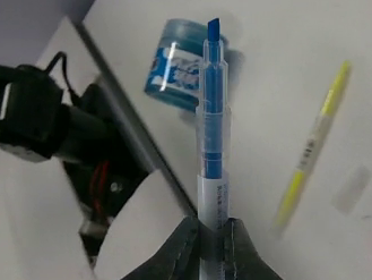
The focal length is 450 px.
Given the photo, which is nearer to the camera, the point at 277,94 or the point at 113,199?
the point at 277,94

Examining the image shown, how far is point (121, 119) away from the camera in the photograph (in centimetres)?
53.5

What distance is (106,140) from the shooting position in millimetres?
524

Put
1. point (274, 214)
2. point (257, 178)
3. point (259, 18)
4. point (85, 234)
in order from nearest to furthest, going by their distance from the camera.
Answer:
point (274, 214), point (257, 178), point (259, 18), point (85, 234)

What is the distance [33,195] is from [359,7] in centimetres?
51.2

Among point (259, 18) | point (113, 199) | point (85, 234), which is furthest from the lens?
point (85, 234)

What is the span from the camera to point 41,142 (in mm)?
460

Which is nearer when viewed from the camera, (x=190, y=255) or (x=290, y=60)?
(x=190, y=255)

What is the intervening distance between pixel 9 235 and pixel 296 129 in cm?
50.6

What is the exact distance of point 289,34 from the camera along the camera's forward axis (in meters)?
0.392

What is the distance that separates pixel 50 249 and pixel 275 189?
353 millimetres

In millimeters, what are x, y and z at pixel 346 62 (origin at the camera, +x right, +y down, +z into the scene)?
(124, -60, 337)

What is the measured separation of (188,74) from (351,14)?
145mm

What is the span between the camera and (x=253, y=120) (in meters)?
0.392

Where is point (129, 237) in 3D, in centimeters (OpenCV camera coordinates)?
(-5.8, 10.1, 46.1)

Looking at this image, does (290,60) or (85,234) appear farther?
(85,234)

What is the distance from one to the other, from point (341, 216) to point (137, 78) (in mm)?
328

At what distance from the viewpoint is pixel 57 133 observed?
1.576 feet

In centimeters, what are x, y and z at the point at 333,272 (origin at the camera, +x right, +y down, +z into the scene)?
(10.2, 9.1, 29.2)

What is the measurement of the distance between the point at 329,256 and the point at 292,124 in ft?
0.369

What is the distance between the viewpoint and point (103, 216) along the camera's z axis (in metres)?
0.512

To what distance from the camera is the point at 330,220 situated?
0.307 meters

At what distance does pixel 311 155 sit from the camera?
335mm
